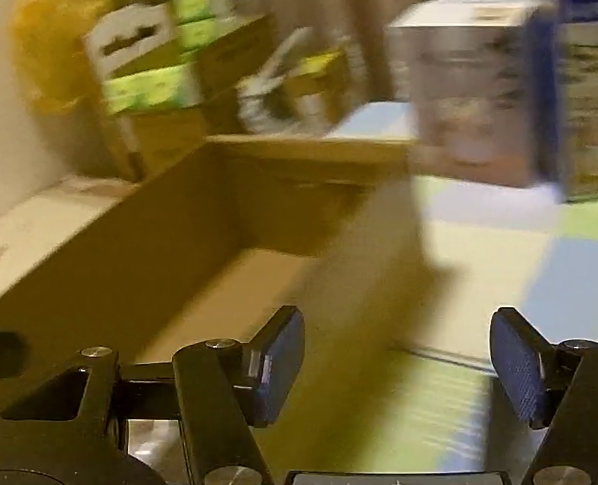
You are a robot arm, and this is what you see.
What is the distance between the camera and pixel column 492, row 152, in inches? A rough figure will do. 22
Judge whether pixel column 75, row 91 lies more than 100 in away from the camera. No
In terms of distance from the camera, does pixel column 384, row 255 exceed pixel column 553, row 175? No
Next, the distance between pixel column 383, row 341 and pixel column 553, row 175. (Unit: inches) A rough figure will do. 11
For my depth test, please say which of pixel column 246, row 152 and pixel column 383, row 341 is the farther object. pixel column 246, row 152
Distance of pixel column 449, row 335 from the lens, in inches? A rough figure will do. 16
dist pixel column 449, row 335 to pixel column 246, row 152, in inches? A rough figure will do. 10
